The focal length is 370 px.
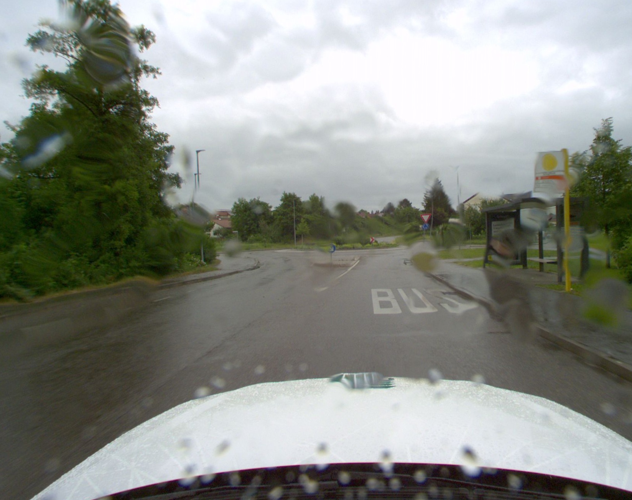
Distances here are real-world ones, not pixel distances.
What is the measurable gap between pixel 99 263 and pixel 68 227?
263 cm

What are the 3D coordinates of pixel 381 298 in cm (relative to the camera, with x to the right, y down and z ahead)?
(180, 126, 979)

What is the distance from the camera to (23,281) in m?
11.7

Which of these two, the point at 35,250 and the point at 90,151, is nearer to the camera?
the point at 35,250

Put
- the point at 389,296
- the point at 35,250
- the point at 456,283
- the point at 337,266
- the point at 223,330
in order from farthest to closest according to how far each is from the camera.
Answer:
the point at 337,266 > the point at 35,250 > the point at 456,283 > the point at 389,296 > the point at 223,330

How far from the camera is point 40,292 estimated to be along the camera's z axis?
39.2 feet

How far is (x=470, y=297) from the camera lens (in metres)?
9.23

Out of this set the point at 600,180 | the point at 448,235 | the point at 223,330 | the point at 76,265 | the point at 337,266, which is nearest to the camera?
the point at 223,330

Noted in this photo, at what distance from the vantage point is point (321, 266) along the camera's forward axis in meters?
22.3

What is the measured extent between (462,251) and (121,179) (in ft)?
88.0

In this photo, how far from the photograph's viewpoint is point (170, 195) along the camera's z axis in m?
30.1

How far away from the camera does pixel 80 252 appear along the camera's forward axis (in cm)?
1647

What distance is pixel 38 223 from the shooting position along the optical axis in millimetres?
19881

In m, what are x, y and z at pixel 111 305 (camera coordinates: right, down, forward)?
(-5.52, 1.47, 11.01)

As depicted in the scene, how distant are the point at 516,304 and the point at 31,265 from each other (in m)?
13.0

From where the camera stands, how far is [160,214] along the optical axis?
28.5 metres

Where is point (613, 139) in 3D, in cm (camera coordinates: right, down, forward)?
(1455, -534, 1640)

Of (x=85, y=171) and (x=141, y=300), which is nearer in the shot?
(x=141, y=300)

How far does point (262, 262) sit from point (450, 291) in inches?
900

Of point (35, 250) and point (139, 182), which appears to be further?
point (139, 182)

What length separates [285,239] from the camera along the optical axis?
79.3 meters

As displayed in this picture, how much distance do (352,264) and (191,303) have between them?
15590 millimetres

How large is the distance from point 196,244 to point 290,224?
48883 mm
